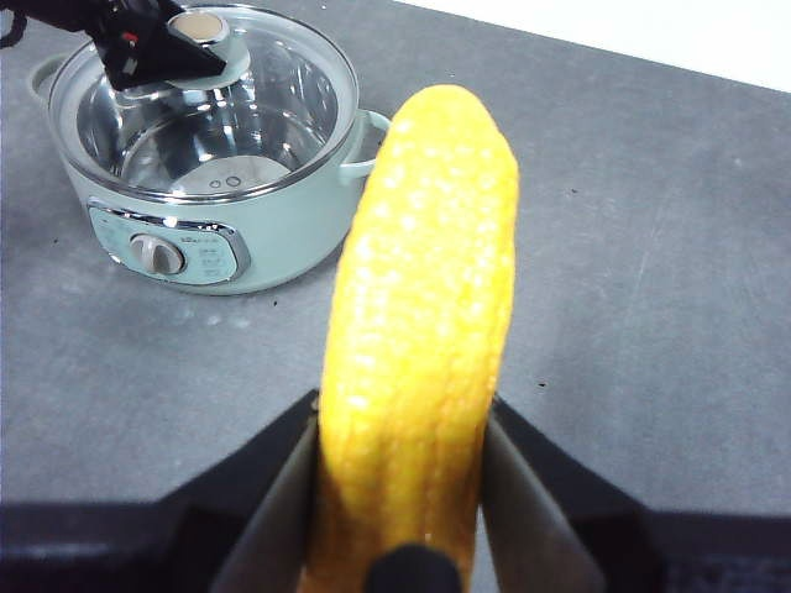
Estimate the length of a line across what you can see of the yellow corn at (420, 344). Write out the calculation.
Actual span ≈ 3.2 cm
Opposite edges: (329, 331), (499, 357)
Span in the image = √((499 − 329)² + (357 − 331)²) = 172 px
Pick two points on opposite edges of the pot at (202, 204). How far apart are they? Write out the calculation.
Actual span ≈ 23.0 cm
Opposite edges: (84, 206), (358, 89)
Span in the image = √((358 − 84)² + (206 − 89)²) = 298 px
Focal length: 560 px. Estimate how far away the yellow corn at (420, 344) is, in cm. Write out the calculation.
Depth = focal length × actual span ÷ span in the image = 560 × 3.2 ÷ 172 = 10.4 cm
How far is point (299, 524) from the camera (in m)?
0.106
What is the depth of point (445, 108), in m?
0.111
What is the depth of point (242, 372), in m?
0.467
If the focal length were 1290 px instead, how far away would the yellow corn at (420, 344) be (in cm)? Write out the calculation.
Depth = focal length × actual span ÷ span in the image = 1290 × 3.2 ÷ 172 = 24.0 cm
